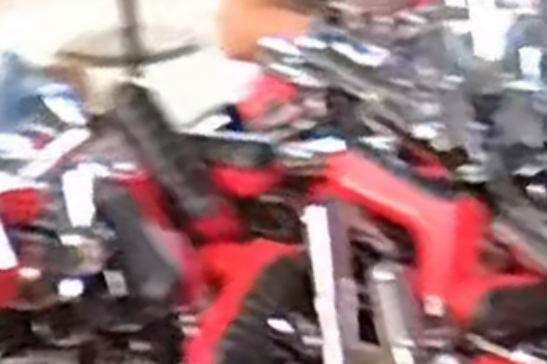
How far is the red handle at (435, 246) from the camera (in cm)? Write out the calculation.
Edges: (332, 155), (476, 315)
Physical span ≈ 14.5 cm
Span in the image = sqrt((476 - 332)^2 + (315 - 155)^2) = 215 px
Focal length ≈ 1270 px
Distance from the camera = focal length * physical span / span in the image = 1270 * 14.5 / 215 = 85.7 cm
